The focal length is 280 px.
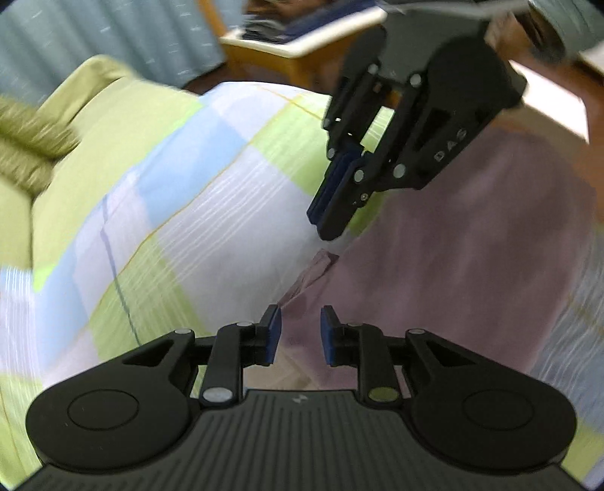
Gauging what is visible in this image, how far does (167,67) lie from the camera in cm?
112.3

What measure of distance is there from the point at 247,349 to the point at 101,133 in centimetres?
74.8

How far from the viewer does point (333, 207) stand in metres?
0.160

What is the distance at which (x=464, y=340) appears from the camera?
5.76 inches

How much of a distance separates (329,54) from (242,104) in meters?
0.381

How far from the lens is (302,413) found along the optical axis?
56 millimetres

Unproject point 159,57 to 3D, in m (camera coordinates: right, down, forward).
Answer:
(-0.735, -0.969, 1.045)

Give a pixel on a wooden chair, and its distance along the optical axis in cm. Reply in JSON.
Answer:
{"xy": [302, 38], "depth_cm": 50.0}

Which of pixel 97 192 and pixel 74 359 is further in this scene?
pixel 97 192

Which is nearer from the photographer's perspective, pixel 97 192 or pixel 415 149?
pixel 415 149

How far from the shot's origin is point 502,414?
0.045 meters

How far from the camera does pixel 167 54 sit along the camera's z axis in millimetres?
1067

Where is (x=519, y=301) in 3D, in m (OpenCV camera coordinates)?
(0.138, 0.033, 0.140)

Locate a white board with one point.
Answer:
(547, 109)

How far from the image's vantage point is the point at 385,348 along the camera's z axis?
0.277 feet

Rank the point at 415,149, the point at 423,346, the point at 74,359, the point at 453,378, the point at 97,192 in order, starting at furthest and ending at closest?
the point at 97,192
the point at 74,359
the point at 415,149
the point at 423,346
the point at 453,378

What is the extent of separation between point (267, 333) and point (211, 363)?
0.033 meters

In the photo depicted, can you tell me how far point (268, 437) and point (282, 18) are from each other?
0.674 metres

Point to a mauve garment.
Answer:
(453,272)

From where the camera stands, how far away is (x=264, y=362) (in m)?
0.100
